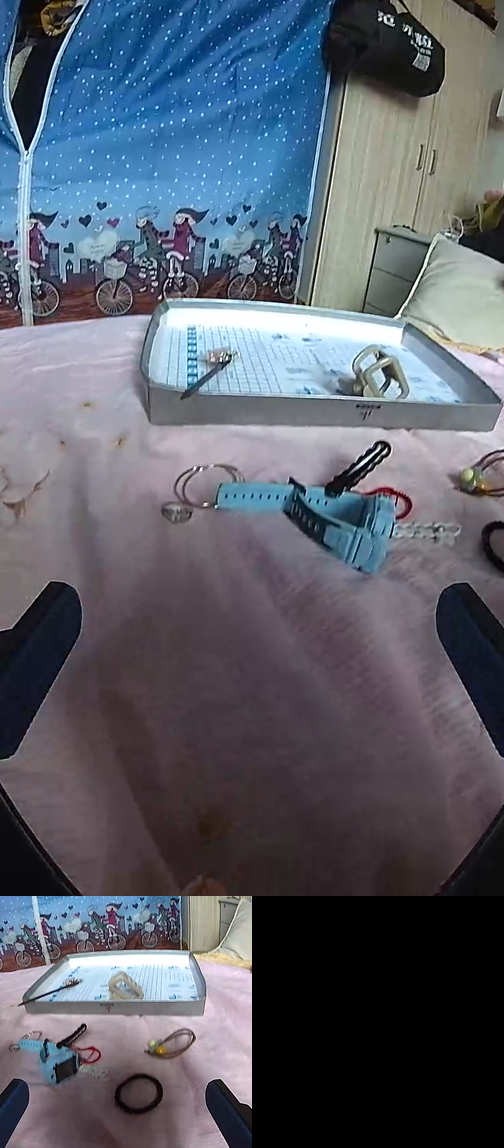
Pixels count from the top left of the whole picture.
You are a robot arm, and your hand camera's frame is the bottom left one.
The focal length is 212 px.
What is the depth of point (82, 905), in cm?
95.8
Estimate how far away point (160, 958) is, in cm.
53.4
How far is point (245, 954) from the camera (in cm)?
63.3
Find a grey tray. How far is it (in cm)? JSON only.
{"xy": [117, 1008], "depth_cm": 35.8}
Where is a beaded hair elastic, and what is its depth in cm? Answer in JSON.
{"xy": [172, 1044], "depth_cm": 29.1}
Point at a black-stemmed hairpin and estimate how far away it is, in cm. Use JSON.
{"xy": [52, 993], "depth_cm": 46.6}
